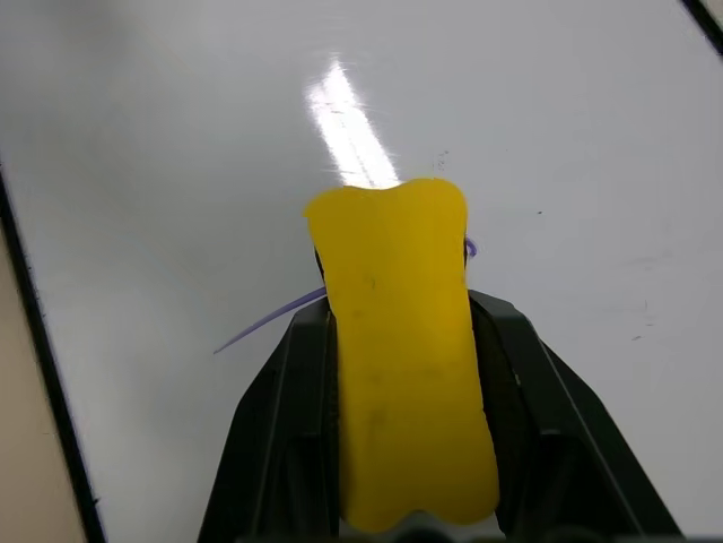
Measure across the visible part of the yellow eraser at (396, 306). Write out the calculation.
Physical size ≈ 5.8 cm
Opposite edges: (383, 189), (420, 509)
Size in pixels = √((420 - 383)² + (509 - 189)²) = 322 px
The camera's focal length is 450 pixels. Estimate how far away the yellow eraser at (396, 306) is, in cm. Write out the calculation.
Distance = focal length · physical size / size in pixels = 450 · 5.8 / 322 = 8.1 cm
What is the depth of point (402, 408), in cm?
7.4
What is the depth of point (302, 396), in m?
0.064
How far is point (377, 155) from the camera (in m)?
0.126
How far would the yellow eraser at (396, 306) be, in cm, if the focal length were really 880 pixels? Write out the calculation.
Distance = focal length · physical size / size in pixels = 880 · 5.8 / 322 = 15.9 cm
